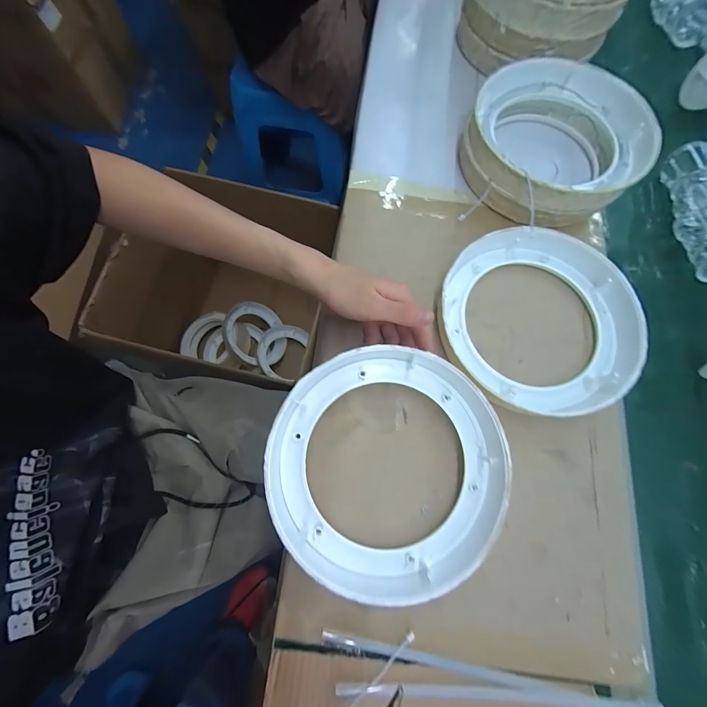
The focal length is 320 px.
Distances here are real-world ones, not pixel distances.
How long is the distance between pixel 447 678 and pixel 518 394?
0.853 feet

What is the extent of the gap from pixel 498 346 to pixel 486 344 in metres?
0.01

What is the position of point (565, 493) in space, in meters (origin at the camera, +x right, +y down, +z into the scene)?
(0.217, 0.143, 0.327)

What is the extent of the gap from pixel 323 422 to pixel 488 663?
254 mm

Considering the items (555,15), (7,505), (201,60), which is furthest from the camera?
(201,60)

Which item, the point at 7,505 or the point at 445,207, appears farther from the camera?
the point at 445,207

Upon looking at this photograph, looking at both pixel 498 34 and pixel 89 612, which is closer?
pixel 89 612

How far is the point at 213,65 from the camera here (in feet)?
4.21

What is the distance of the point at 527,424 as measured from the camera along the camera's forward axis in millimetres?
341

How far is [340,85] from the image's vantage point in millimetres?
748

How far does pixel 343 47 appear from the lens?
0.71 metres

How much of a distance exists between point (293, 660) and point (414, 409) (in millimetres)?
243

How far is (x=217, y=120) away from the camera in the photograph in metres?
1.49

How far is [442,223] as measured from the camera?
1.380 feet

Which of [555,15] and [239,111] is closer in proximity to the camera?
[555,15]

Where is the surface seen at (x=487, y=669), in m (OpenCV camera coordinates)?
(0.116, 0.273, 0.276)

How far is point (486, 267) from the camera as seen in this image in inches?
15.25

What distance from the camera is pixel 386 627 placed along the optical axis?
0.28 meters

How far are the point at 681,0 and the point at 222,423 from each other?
2.958 ft

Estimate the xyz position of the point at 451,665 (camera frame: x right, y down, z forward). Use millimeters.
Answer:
(85, 269, 275)

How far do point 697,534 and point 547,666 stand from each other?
0.23 meters

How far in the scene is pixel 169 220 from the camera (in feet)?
1.01

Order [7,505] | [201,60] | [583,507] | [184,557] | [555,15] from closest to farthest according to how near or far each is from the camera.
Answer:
1. [7,505]
2. [583,507]
3. [184,557]
4. [555,15]
5. [201,60]
